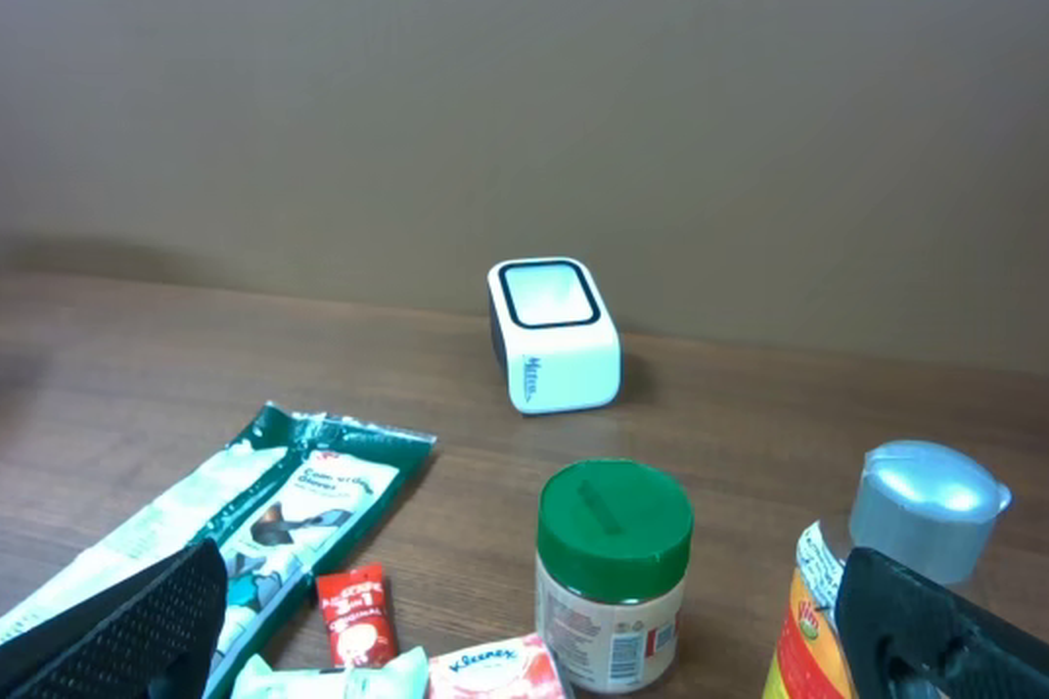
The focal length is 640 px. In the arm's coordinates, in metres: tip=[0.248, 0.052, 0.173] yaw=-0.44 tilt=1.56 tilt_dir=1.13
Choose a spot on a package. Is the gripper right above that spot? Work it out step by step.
Package: pixel (496, 670)
Where the gripper would land: below the image
Error right in the image ≈ -0.012 m
Error up in the image ≈ 0.106 m
Image right, in the arm's axes = (cos(yaw), sin(yaw)) = (cos(-0.44), sin(-0.44)) = (0.905, -0.426)
Image up, in the arm's axes = (-sin(yaw), cos(yaw)) = (0.426, 0.905)
Move = error right × image right + error up × image up = -0.012 × (0.905, -0.426) + 0.106 × (0.426, 0.905) = (0.034, 0.101) m
Target = tip + move = (0.248, 0.052) + (0.034, 0.101) = (0.282, 0.153) m
Length of the move = √(0.034² + 0.101²) = 0.107 m
Lined up (within 0.02 m)? 0.107 ≥ 0.02, so no
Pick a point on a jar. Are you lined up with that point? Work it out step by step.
Jar: pixel (613, 506)
Where the gripper would land: below the image
Error right in the image ≈ 0.037 m
Error up in the image ≈ 0.145 m
Image right, in the arm's axes = (cos(yaw), sin(yaw)) = (cos(-0.44), sin(-0.44)) = (0.905, -0.426)
Image up, in the arm's axes = (-sin(yaw), cos(yaw)) = (0.426, 0.905)
Move = error right × image right + error up × image up = 0.037 × (0.905, -0.426) + 0.145 × (0.426, 0.905) = (0.095, 0.115) m
Target = tip + move = (0.248, 0.052) + (0.095, 0.115) = (0.343, 0.167) m
Length of the move = √(0.095² + 0.115²) = 0.149 m
Lined up (within 0.02 m)? 0.149 ≥ 0.02, so no
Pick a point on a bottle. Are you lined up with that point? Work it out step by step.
Bottle: pixel (932, 500)
Where the gripper would land: below the image
Error right in the image ≈ 0.109 m
Error up in the image ≈ 0.066 m
Image right, in the arm's axes = (cos(yaw), sin(yaw)) = (cos(-0.44), sin(-0.44)) = (0.905, -0.426)
Image up, in the arm's axes = (-sin(yaw), cos(yaw)) = (0.426, 0.905)
Move = error right × image right + error up × image up = 0.109 × (0.905, -0.426) + 0.066 × (0.426, 0.905) = (0.127, 0.013) m
Target = tip + move = (0.248, 0.052) + (0.127, 0.013) = (0.375, 0.065) m
Length of the move = √(0.127² + 0.013²) = 0.128 m
Lined up (within 0.02 m)? 0.128 ≥ 0.02, so no
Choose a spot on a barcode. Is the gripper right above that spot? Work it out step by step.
Barcode: pixel (627, 643)
Where the gripper would land: below the image
Error right in the image ≈ 0.042 m
Error up in the image ≈ 0.114 m
Image right, in the arm's axes = (cos(yaw), sin(yaw)) = (cos(-0.44), sin(-0.44)) = (0.905, -0.426)
Image up, in the arm's axes = (-sin(yaw), cos(yaw)) = (0.426, 0.905)
Move = error right × image right + error up × image up = 0.042 × (0.905, -0.426) + 0.114 × (0.426, 0.905) = (0.087, 0.085) m
Target = tip + move = (0.248, 0.052) + (0.087, 0.085) = (0.335, 0.137) m
Length of the move = √(0.087² + 0.085²) = 0.122 m
Lined up (within 0.02 m)? 0.122 ≥ 0.02, so no
